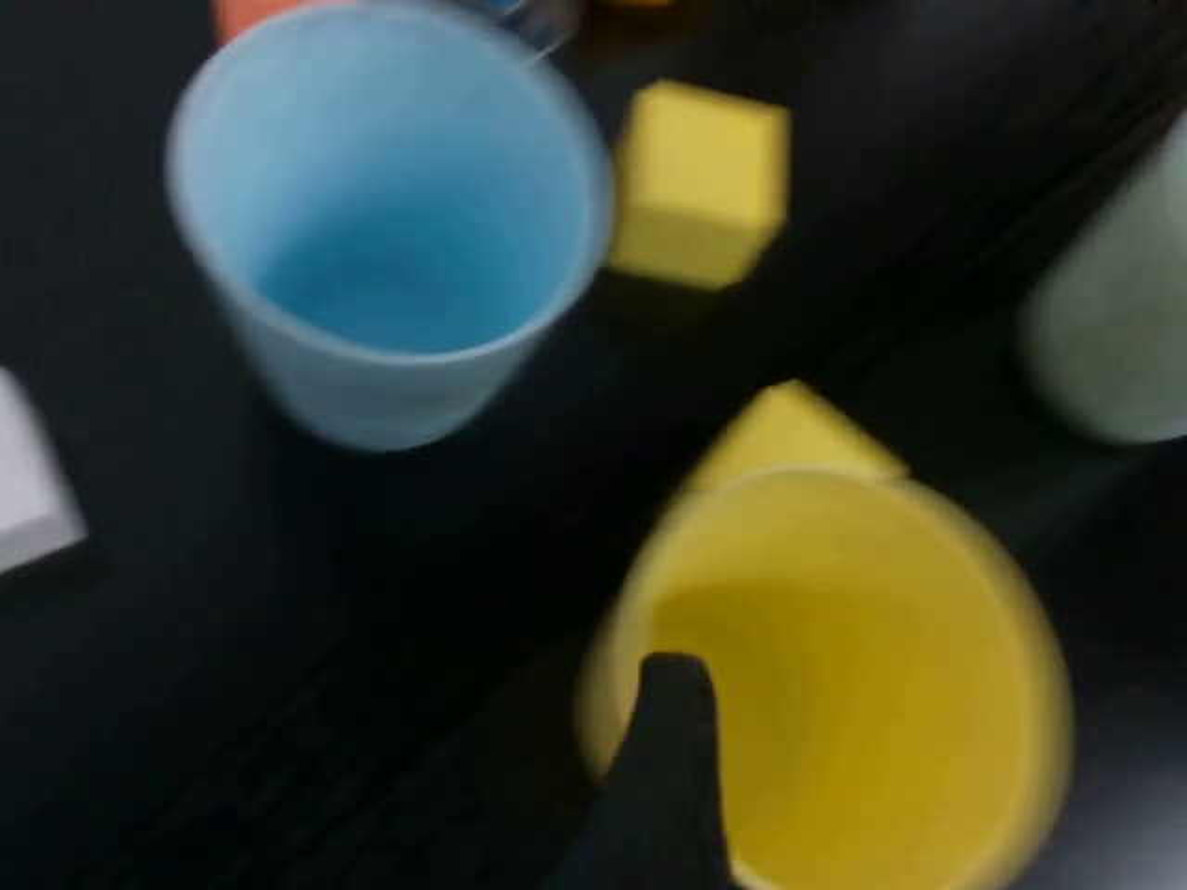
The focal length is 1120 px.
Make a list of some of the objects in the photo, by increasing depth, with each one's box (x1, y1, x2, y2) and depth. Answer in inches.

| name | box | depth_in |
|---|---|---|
| white block | [0, 369, 85, 573] | 10.7 |
| blue cup | [167, 0, 610, 451] | 10.8 |
| yellow cube | [686, 380, 909, 491] | 11.2 |
| yellow cube | [608, 82, 790, 289] | 12.0 |

